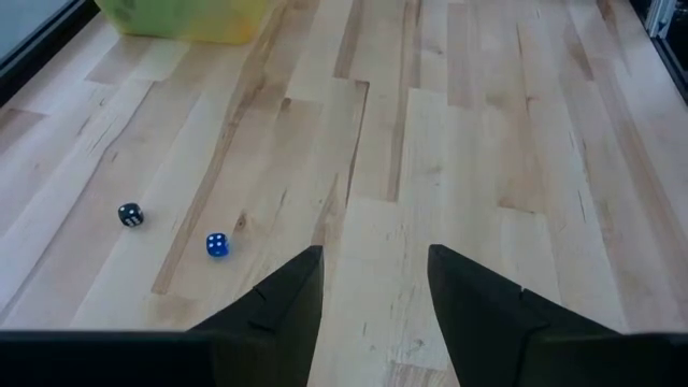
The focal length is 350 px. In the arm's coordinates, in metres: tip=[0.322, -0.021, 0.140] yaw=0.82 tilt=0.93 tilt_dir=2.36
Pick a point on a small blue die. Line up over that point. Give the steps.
Small blue die: pixel (216, 242)
Spot straight below the gripper: (352, 349)
Error right in the picture ≈ -0.104 m
Error up in the picture ≈ 0.072 m
Picture right, in the arm's axes = (cos(yaw), sin(yaw)) = (cos(0.82), sin(0.82)) = (0.682, 0.731)
Picture up, in the arm's axes = (-sin(yaw), cos(yaw)) = (-0.731, 0.682)
Move = error right * picture right + error up * picture up = -0.104 * (0.682, 0.731) + 0.072 * (-0.731, 0.682) = (-0.124, -0.027) m
New position = tip + move = (0.322, -0.021) + (-0.124, -0.027) = (0.198, -0.048) m
Length of the move = sqrt((-0.124)^2 + (-0.027)^2) = 0.127 m
Lined up before moving (within 0.02 m)? 0.127 >= 0.02, so no
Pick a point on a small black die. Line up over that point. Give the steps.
Small black die: pixel (130, 211)
Spot straight below the gripper: (352, 349)
Error right in the picture ≈ -0.176 m
Error up in the picture ≈ 0.097 m
Picture right, in the arm's axes = (cos(yaw), sin(yaw)) = (cos(0.82), sin(0.82)) = (0.682, 0.731)
Picture up, in the arm's axes = (-sin(yaw), cos(yaw)) = (-0.731, 0.682)
Move = error right * picture right + error up * picture up = -0.176 * (0.682, 0.731) + 0.097 * (-0.731, 0.682) = (-0.191, -0.063) m
New position = tip + move = (0.322, -0.021) + (-0.191, -0.063) = (0.131, -0.084) m
Length of the move = sqrt((-0.191)^2 + (-0.063)^2) = 0.201 m
Lined up before moving (within 0.02 m)? 0.201 >= 0.02, so no
